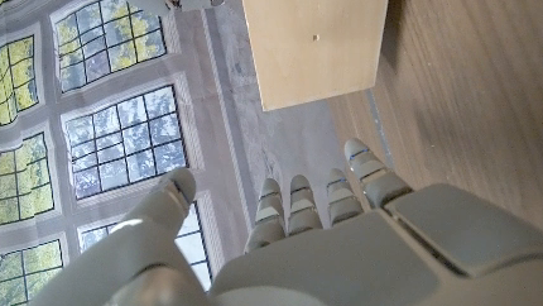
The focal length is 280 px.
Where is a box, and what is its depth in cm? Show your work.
Location: (321, 9)
Opposite edges: (245, 18), (385, 18)
Apparent span = 385 - 245 = 140 px
Actual span ≈ 9.0 cm
Depth = focal length * actual span / apparent span = 280 * 9.0 / 140 = 18.0 cm
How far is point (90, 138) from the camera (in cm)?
61.9
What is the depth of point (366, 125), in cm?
34.4
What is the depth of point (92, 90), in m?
0.63
